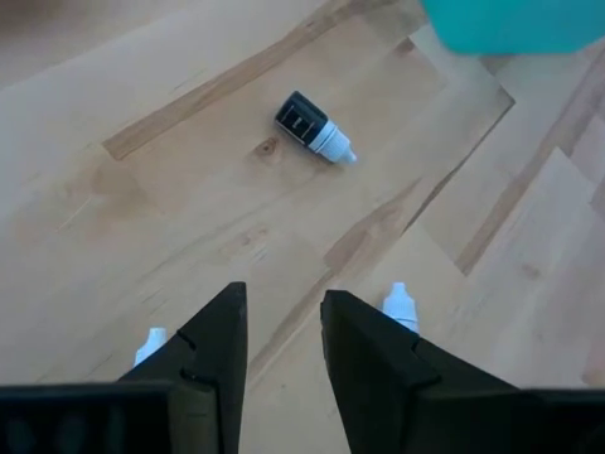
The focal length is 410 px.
Could you work out the full three-part move from my fingertips to the small vial at (303, 120)? Measure in centimeters.
Answer:
For the tool tip to get to the small vial at (303, 120), move it 1.6 cm to the right, 3.7 cm up and 12.1 cm forward.
